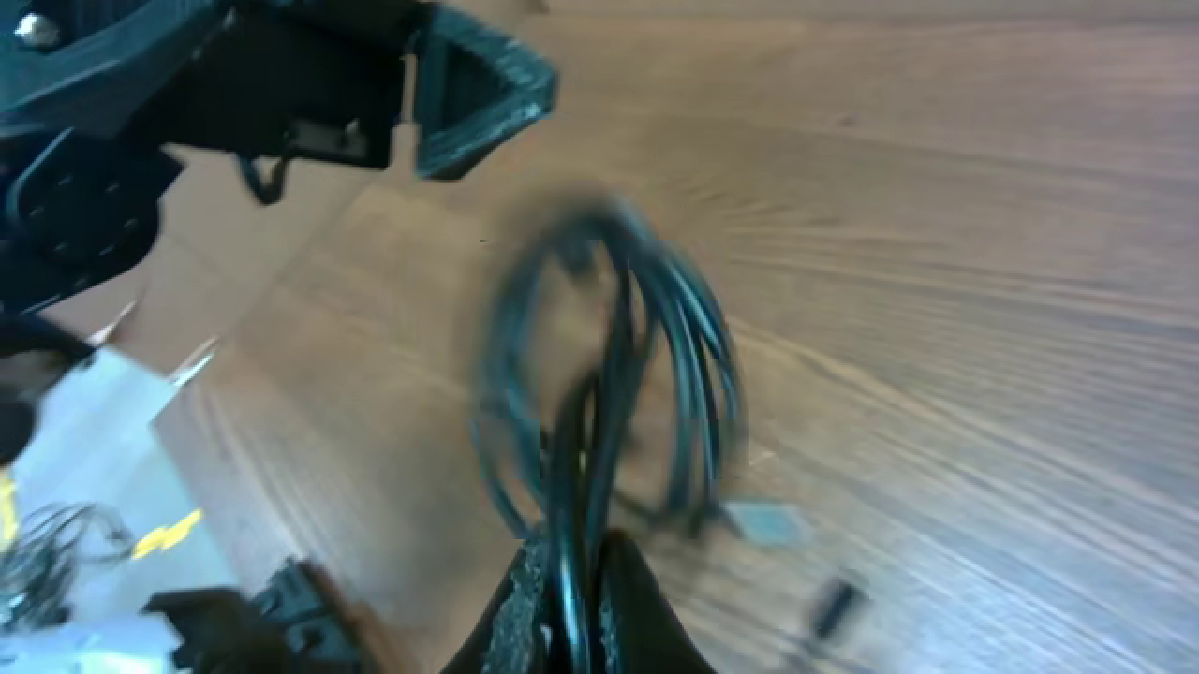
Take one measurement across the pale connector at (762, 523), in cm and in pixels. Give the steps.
Physical size ≈ 4.8 cm
Edge pixels: (729, 523), (806, 523)
Size in the image = 806 - 729 = 77 px
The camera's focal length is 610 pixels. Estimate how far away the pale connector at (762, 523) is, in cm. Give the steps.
Depth = focal length * physical size / size in the image = 610 * 4.8 / 77 = 38.0 cm
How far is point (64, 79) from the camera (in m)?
0.14
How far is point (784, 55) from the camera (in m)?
0.64
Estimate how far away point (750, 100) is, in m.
0.62
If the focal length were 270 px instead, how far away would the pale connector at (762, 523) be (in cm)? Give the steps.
Depth = focal length * physical size / size in the image = 270 * 4.8 / 77 = 16.8 cm
